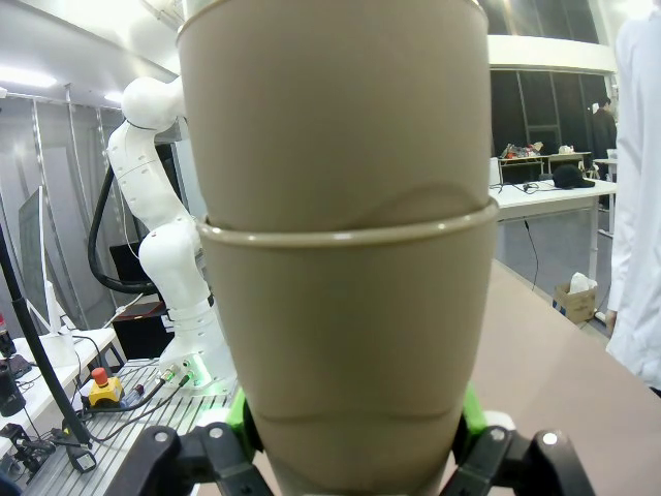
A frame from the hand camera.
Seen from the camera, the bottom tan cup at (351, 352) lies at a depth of 7.5 centimeters.
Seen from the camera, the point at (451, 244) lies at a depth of 7.0 centimeters.
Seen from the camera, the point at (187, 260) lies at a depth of 76.4 centimeters.
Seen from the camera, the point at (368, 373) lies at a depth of 7.7 centimeters.
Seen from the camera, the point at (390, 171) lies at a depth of 6.4 centimeters.
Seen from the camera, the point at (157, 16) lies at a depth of 217.7 centimeters.
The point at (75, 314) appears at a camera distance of 332.6 centimeters.
